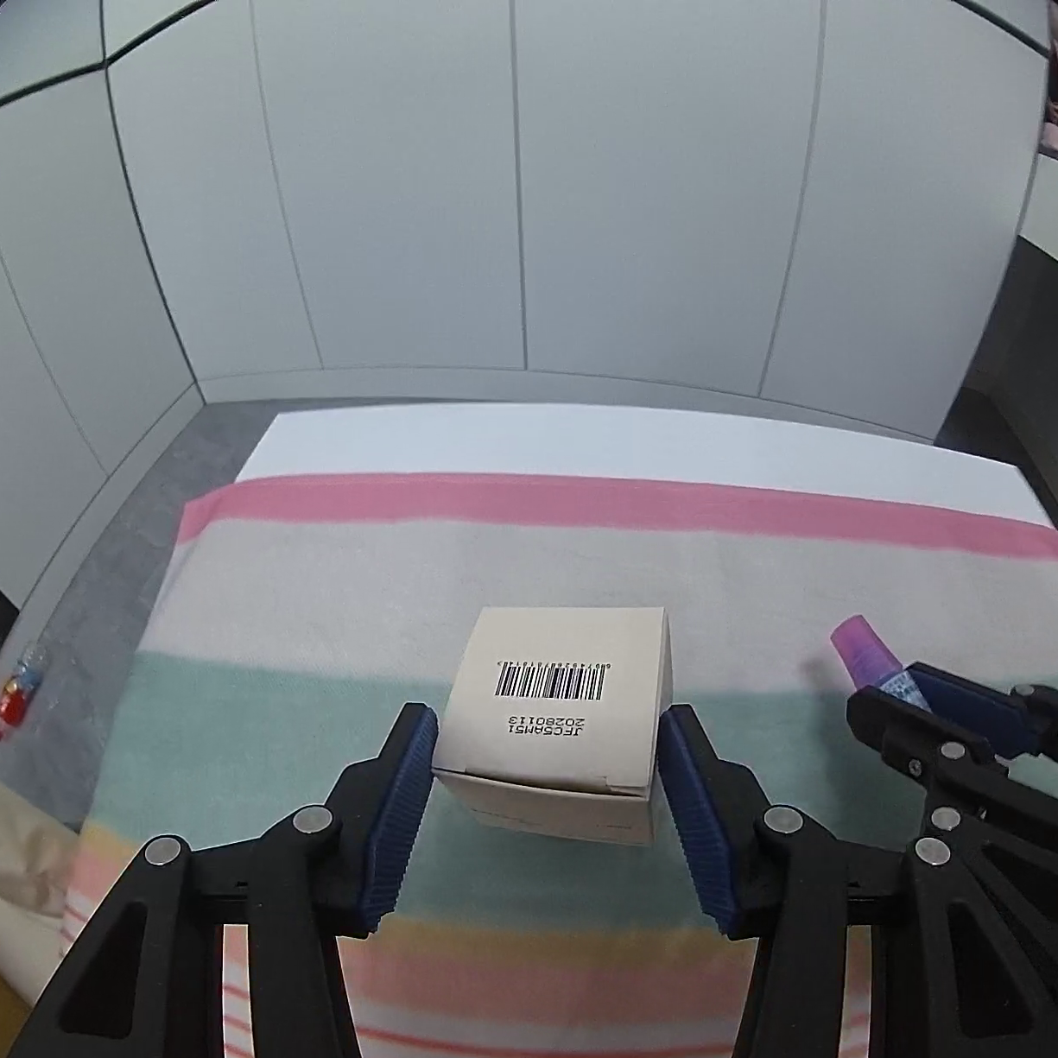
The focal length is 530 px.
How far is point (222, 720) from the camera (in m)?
0.178
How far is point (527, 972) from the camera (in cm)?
12.9
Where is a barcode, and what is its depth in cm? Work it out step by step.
Position in the image: (520, 680)
Edge pixels: (499, 680), (604, 682)
Apparent size = √((604 − 499)² + (682 − 680)²) = 105 px
Physical size ≈ 2.5 cm
Distance from the camera = focal length × physical size / apparent size = 530 × 2.5 / 105 = 12.6 cm
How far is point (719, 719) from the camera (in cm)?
17.9
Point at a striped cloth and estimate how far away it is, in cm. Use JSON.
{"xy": [558, 980], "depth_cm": 12.7}
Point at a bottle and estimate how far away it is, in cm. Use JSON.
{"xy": [871, 664], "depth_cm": 15.1}
